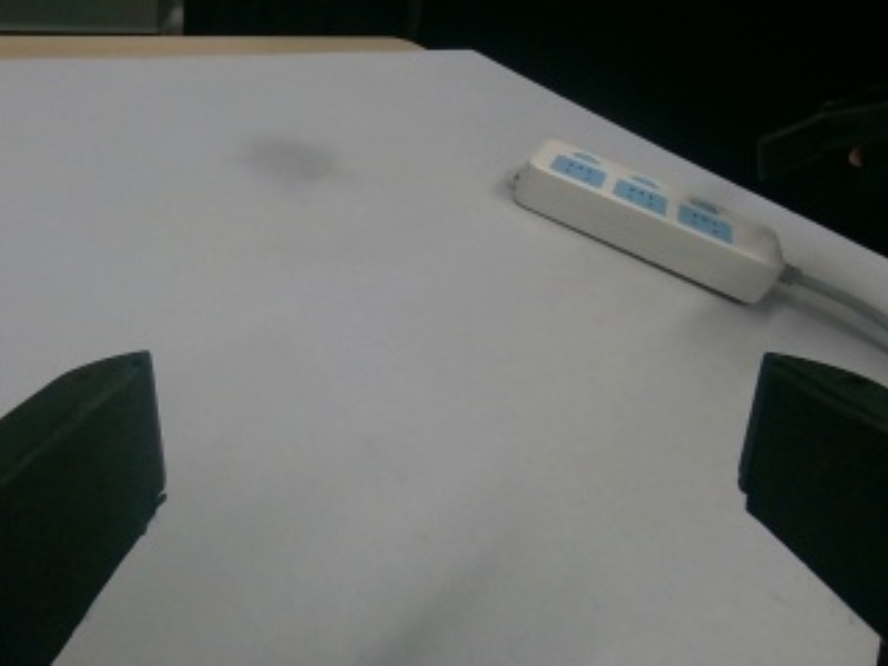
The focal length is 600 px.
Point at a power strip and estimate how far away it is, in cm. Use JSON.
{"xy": [586, 192], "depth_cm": 37.3}
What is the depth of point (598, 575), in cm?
19.3
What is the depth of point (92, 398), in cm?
7.5
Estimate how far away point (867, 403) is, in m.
0.070
